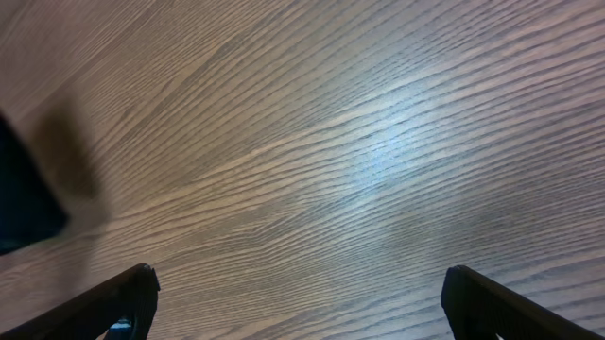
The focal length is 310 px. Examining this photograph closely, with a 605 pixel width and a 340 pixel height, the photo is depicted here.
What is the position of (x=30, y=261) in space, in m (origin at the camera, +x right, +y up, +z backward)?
(-0.419, -0.144, -0.474)

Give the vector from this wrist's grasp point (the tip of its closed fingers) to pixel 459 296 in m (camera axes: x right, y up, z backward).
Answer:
(0.045, -0.001, 0.009)

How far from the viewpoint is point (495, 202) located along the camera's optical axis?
0.227m

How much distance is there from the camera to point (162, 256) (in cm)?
36.3

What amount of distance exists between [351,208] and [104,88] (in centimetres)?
35.8

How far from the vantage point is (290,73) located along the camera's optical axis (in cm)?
29.3

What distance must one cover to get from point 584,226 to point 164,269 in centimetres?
39.5

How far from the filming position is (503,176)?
8.85 inches

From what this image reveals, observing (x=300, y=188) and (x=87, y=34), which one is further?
(x=87, y=34)

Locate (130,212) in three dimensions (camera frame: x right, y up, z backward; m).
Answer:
(-0.212, -0.056, -0.383)

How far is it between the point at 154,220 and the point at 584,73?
42.0 cm

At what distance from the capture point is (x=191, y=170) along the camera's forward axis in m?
0.343

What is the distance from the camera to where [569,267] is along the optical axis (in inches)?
8.27

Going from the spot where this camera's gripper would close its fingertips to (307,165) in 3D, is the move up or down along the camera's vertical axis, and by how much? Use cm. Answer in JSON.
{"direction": "up", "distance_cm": 3.7}

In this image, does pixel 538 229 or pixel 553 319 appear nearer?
pixel 553 319

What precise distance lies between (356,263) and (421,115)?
0.448ft

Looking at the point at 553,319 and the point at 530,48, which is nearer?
the point at 553,319

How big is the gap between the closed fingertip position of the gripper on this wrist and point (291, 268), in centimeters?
21.0

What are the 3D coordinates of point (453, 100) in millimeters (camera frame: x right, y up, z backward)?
(119, 53, -238)

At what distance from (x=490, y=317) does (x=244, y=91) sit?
11.26 inches

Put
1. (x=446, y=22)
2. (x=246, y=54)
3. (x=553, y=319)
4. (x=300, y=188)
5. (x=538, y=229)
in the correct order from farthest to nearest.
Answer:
(x=246, y=54) > (x=300, y=188) > (x=446, y=22) > (x=538, y=229) > (x=553, y=319)

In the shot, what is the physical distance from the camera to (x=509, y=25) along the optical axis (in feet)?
0.728

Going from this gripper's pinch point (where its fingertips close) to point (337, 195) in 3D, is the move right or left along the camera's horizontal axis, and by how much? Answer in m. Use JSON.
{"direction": "right", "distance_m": 0.034}

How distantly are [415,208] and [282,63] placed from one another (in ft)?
0.591

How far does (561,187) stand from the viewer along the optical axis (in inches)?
8.32

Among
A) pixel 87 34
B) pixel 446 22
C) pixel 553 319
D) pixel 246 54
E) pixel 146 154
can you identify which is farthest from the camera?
pixel 87 34

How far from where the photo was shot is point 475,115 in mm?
231
